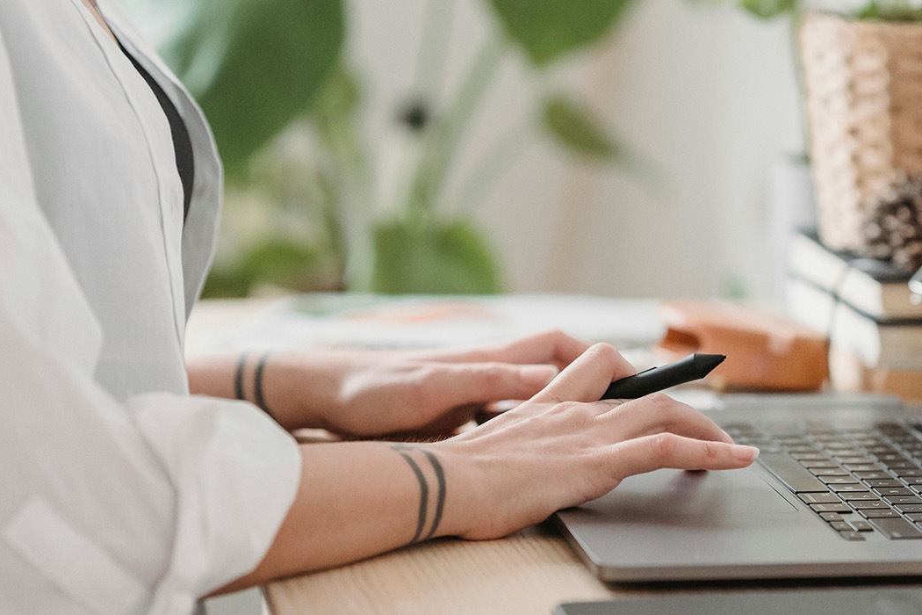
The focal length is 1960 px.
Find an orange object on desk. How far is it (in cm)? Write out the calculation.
Position in the image: (745, 346)
Endpoints: (662, 320), (824, 369)
Apparent size = √((824 - 662)² + (369 - 320)²) = 169 px
Real size ≈ 10.6 cm
Depth = focal length · real size / apparent size = 1960 · 10.6 / 169 = 122.9 cm
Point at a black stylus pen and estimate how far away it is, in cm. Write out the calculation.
Position in the image: (664, 377)
Endpoints: (602, 395), (725, 356)
Apparent size = √((725 - 602)² + (395 - 356)²) = 129 px
Real size ≈ 6.8 cm
Depth = focal length · real size / apparent size = 1960 · 6.8 / 129 = 103.3 cm
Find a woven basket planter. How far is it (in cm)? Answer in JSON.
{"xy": [896, 103], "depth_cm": 129.1}
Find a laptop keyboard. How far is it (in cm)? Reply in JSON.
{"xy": [893, 482], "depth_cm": 100.6}
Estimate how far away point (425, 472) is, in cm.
91.1
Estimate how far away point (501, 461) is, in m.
0.935
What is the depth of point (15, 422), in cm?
82.3
